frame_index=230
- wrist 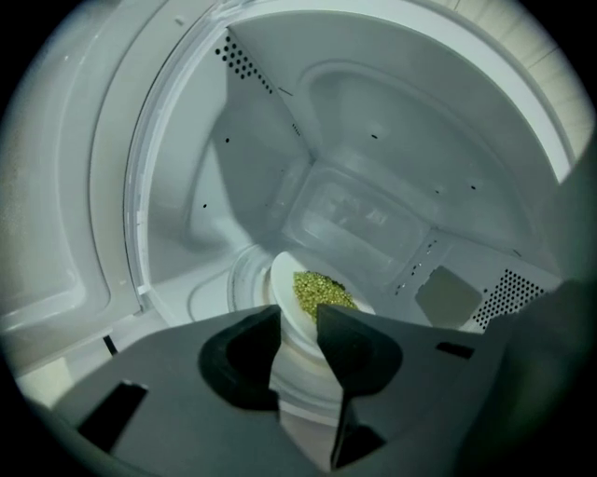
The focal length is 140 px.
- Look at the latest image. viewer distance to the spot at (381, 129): 9.9 centimetres.
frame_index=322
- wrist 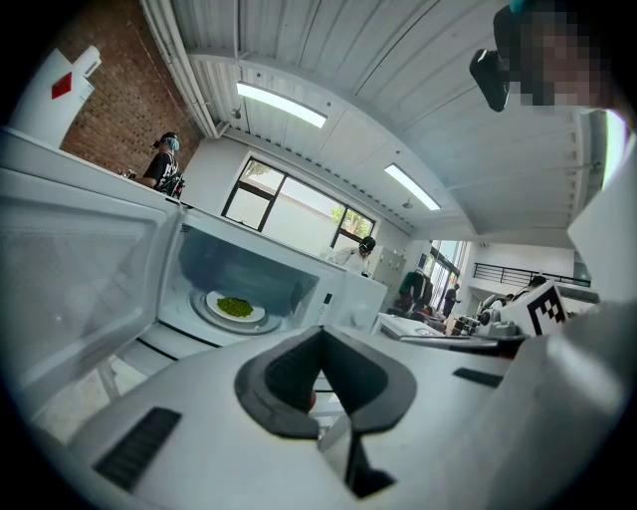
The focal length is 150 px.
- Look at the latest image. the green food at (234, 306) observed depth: 32.9 centimetres.
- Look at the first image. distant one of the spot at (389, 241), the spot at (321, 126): The spot at (389, 241).
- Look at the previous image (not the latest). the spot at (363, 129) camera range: 11.3 centimetres.
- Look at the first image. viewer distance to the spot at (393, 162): 13.9 centimetres.
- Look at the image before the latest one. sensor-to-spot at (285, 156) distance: 16.9 centimetres.
